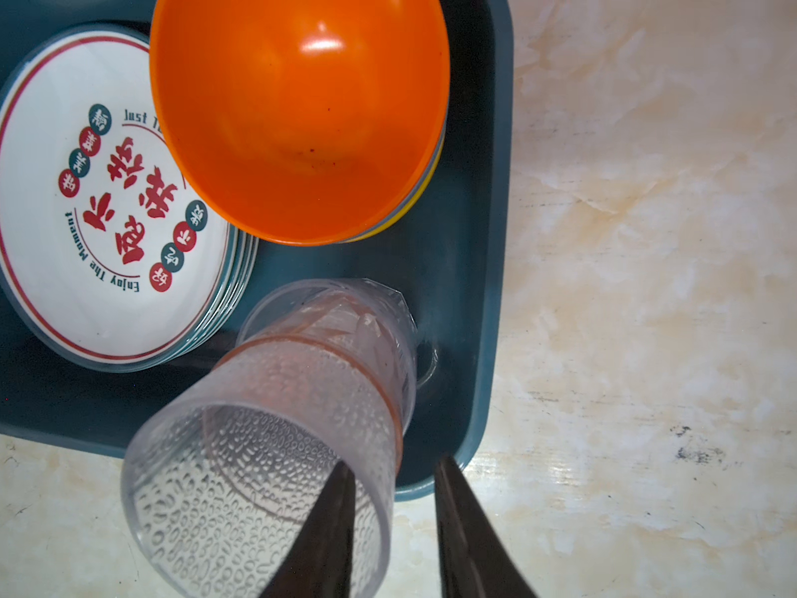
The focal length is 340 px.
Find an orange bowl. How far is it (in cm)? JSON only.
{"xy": [302, 92], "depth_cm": 14.9}
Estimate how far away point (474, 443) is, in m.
0.156
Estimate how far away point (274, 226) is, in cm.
13.5
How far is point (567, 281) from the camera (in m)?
0.210
